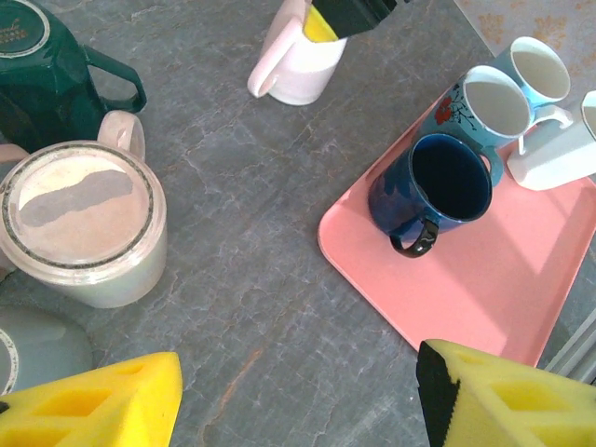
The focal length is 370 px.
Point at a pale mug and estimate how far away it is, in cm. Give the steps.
Position in the image: (294, 69)
Opposite edges: (264, 42), (333, 71)
Span in the image = √((333 - 264)² + (71 - 42)²) = 75 px
Actual span ≈ 7.6 cm
Depth = focal length · actual span / span in the image = 370 · 7.6 / 75 = 37.5 cm
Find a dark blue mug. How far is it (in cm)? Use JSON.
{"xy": [435, 190], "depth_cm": 39.5}
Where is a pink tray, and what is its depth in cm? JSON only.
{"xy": [489, 291], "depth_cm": 40.6}
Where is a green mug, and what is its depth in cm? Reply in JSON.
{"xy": [52, 104], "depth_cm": 24.4}
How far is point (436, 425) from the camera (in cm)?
8.0
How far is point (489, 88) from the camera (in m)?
0.37
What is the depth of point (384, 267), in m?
0.37
